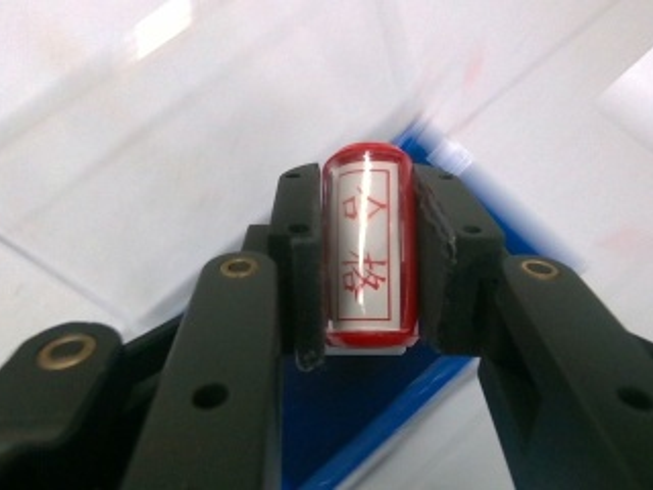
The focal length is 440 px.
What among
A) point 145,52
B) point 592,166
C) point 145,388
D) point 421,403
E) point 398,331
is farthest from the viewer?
point 145,52

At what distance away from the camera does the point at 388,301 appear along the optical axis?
99 mm

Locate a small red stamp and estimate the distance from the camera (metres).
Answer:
[368, 246], 0.101 metres

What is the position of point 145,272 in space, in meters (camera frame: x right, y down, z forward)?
(-0.073, 0.011, 0.180)

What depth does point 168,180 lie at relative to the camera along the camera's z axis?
0.620ft

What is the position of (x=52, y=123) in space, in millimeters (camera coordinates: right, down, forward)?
(-127, -56, 207)

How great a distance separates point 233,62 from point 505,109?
0.390ft

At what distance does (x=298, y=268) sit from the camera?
8.5 centimetres

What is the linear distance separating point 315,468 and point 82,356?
9.7cm

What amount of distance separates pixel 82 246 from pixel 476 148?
0.166 m

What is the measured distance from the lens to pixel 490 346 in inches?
3.28

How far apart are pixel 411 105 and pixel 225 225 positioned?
90 mm

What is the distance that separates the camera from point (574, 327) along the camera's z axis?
6.4 centimetres

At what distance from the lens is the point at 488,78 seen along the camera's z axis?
178 mm

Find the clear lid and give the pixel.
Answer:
(156,154)

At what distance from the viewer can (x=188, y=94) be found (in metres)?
0.199

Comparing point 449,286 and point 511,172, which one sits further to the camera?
point 511,172

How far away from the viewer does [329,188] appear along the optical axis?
4.26 inches

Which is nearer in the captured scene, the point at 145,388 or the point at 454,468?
the point at 145,388
